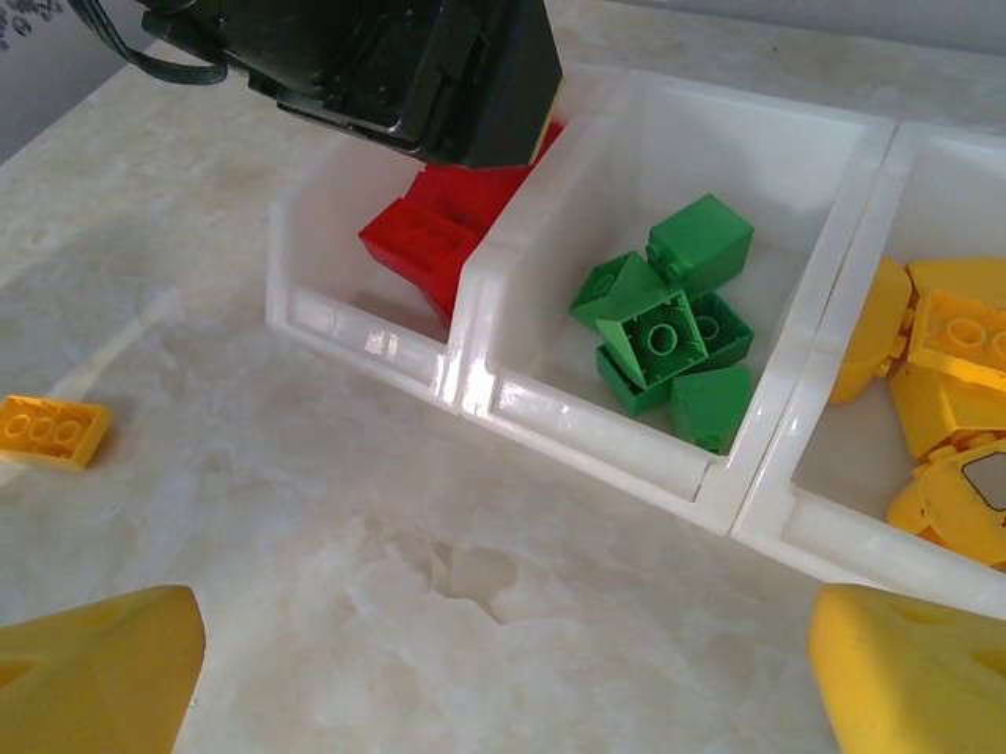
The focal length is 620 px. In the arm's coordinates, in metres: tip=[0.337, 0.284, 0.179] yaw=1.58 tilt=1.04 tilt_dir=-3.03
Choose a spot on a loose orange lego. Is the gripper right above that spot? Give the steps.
Loose orange lego: pixel (51, 429)
Spot straight below the gripper: (582, 719)
Gap right in the picture ≈ -0.263 m
Gap up in the picture ≈ 0.135 m
Picture right, in the arm's axes = (cos(yaw), sin(yaw)) = (cos(1.58), sin(1.58)) = (-0.009, 1.000)
Picture up, in the arm's axes = (-sin(yaw), cos(yaw)) = (-1.000, -0.009)
Move = gap right * picture right + gap up * picture up = -0.263 * (-0.009, 1.000) + 0.135 * (-1.000, -0.009) = (-0.133, -0.264) m
New position = tip + move = (0.337, 0.284) + (-0.133, -0.264) = (0.204, 0.020) m
Length of the move = sqrt((-0.133)^2 + (-0.264)^2) = 0.296 m
Lined up (within 0.02 m)? 0.296 >= 0.02, so no
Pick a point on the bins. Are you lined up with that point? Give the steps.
Bins: pixel (473, 379)
Spot straight below the gripper: (582, 719)
Gap right in the picture ≈ -0.033 m
Gap up in the picture ≈ 0.124 m
Picture right, in the arm's axes = (cos(yaw), sin(yaw)) = (cos(1.58), sin(1.58)) = (-0.009, 1.000)
Picture up, in the arm's axes = (-sin(yaw), cos(yaw)) = (-1.000, -0.009)
Move = gap right * picture right + gap up * picture up = -0.033 * (-0.009, 1.000) + 0.124 * (-1.000, -0.009) = (-0.124, -0.034) m
New position = tip + move = (0.337, 0.284) + (-0.124, -0.034) = (0.213, 0.250) m
Length of the move = sqrt((-0.124)^2 + (-0.034)^2) = 0.129 m
Lined up (within 0.02 m)? 0.129 >= 0.02, so no
